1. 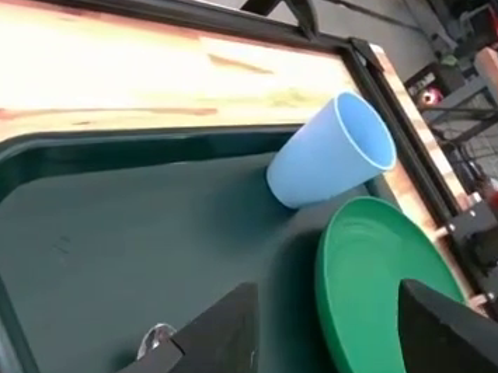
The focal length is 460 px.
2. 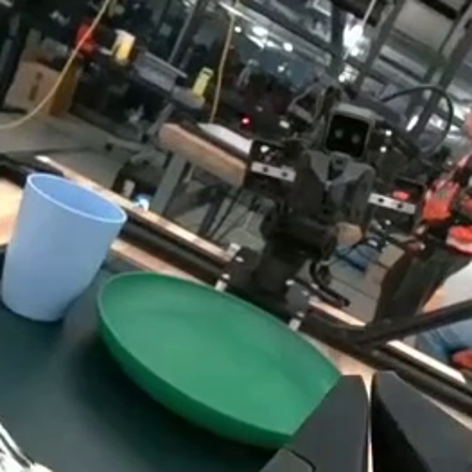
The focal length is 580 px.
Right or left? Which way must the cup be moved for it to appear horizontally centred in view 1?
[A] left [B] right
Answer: [A] left
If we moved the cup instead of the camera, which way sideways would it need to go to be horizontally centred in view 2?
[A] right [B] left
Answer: [A] right
